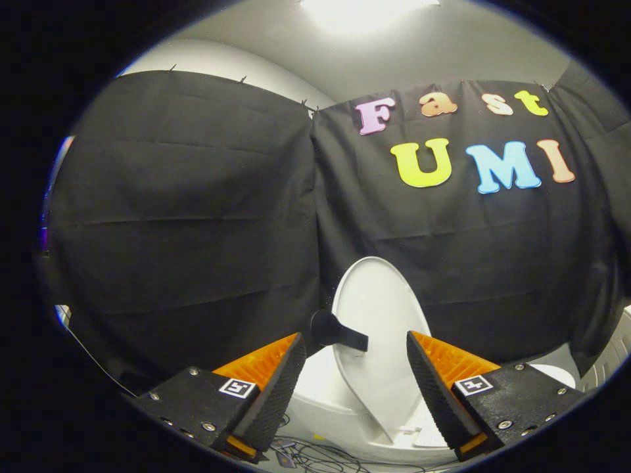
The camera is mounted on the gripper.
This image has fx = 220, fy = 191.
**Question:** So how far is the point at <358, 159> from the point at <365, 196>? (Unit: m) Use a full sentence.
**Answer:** In the real scene, the point at <358, 159> and the point at <365, 196> are separated by 0.246m, point to point.

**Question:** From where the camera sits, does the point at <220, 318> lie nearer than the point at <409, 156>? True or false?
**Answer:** True.

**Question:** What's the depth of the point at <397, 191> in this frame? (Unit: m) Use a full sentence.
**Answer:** The camera sees the point at <397, 191> at a depth of 0.995m.

